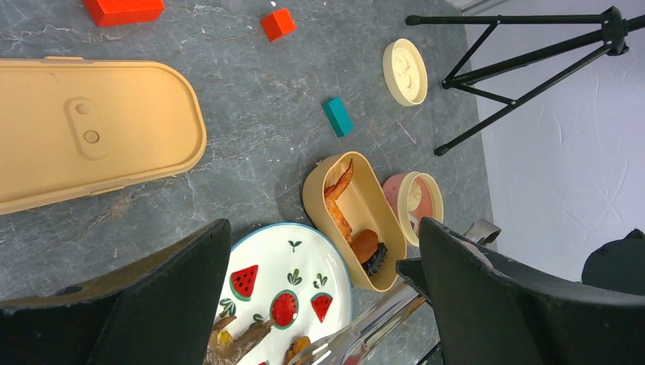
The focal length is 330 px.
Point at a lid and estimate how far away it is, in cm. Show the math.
Location: (103, 129)
Opposite edges: (103, 61), (103, 192)
Size in pixels = 192 − 61 = 131 px
True size ≈ 10.3 cm
Depth = focal length × true size ÷ size in pixels = 330 × 10.3 ÷ 131 = 25.9 cm
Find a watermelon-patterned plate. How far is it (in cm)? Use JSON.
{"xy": [287, 277], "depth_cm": 36.7}
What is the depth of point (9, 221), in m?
0.220
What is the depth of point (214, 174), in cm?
32.6
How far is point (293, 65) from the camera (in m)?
0.413
